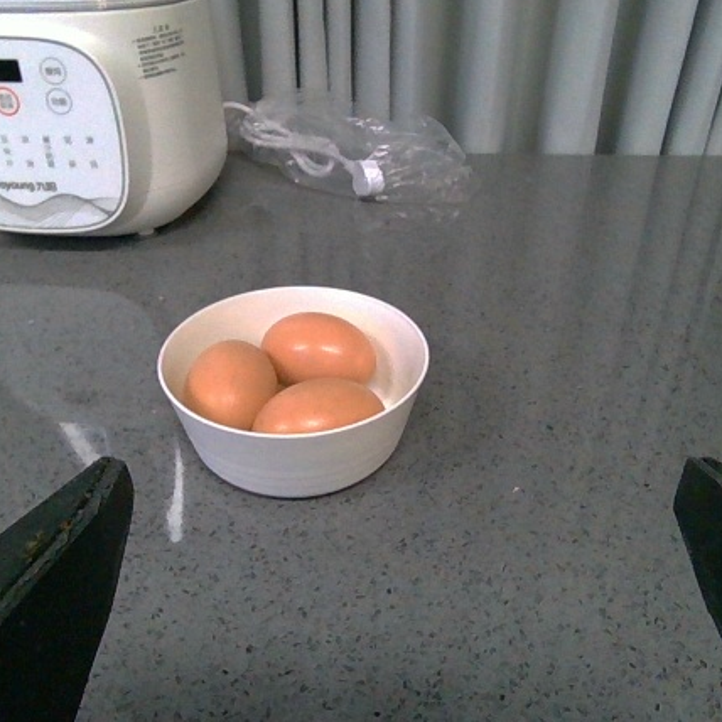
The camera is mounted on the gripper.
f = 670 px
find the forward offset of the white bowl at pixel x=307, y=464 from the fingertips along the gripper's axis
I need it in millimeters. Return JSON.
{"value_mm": 122}
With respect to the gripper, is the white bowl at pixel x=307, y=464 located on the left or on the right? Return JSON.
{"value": "left"}
